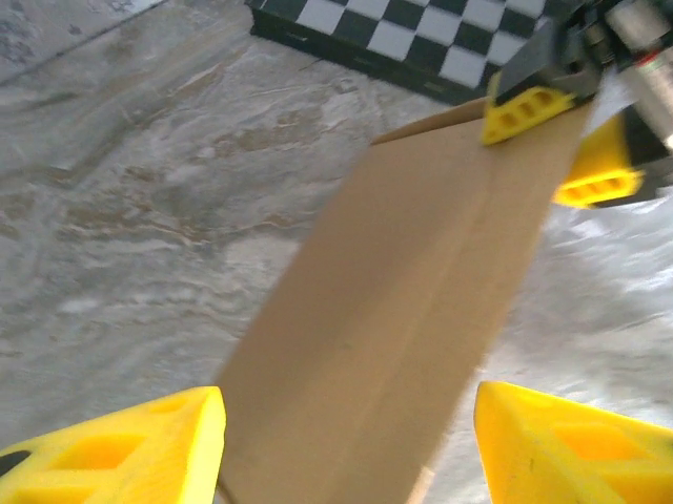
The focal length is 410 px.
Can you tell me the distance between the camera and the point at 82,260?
38.2 centimetres

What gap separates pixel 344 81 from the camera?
0.46 m

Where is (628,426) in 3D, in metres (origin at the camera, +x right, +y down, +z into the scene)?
(0.048, 0.029, 0.068)

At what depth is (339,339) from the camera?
0.23m

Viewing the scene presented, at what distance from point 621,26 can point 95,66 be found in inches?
18.95

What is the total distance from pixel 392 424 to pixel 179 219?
12.26 inches

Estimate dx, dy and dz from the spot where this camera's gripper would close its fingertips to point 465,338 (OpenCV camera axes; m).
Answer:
(0.048, 0.000, 0.073)

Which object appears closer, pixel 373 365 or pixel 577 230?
pixel 373 365

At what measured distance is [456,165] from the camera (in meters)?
0.25

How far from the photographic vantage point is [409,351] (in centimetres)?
18.4

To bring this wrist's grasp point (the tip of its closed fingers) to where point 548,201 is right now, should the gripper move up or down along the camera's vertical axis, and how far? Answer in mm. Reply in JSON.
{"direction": "up", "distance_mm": 58}

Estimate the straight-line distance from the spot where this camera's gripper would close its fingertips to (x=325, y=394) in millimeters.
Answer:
118

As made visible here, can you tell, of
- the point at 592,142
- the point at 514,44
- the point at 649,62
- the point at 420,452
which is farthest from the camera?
the point at 514,44

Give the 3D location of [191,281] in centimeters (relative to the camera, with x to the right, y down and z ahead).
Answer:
(-13.9, 2.7, 38.4)

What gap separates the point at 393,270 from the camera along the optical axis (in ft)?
0.75

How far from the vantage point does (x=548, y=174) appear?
0.19 m

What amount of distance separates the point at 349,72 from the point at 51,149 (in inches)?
12.63

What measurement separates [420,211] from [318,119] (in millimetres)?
238

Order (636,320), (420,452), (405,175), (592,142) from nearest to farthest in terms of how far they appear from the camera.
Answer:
(420,452)
(592,142)
(405,175)
(636,320)

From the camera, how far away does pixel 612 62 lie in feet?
0.62

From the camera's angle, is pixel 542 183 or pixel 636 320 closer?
pixel 542 183

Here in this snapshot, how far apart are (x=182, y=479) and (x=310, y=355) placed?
0.537 feet

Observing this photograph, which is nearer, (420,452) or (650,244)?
(420,452)

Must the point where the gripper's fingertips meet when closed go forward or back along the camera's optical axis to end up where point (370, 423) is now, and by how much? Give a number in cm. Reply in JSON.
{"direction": "forward", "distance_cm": 8.1}

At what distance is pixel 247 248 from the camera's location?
396 millimetres

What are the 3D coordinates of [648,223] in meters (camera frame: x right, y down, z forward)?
(0.325, -0.031, 0.433)

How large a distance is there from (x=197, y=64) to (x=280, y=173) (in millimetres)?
162
